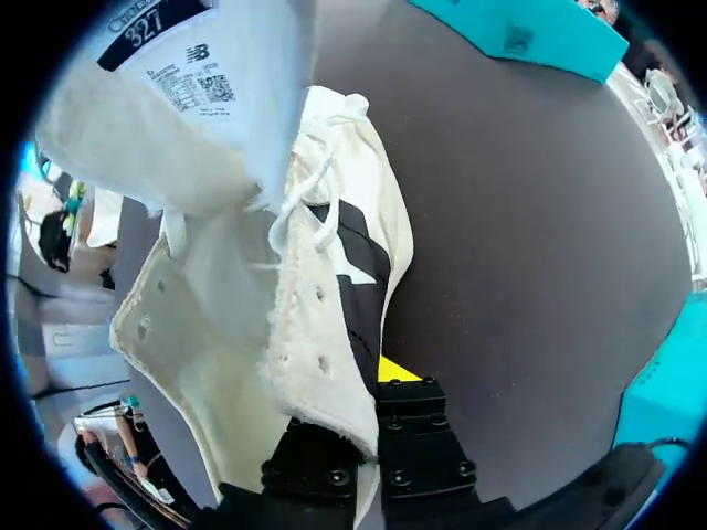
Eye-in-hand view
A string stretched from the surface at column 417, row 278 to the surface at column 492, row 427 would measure 128 millimeters.
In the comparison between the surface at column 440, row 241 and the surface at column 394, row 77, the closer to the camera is the surface at column 440, row 241.
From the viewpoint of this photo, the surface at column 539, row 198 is 140 millimeters away.
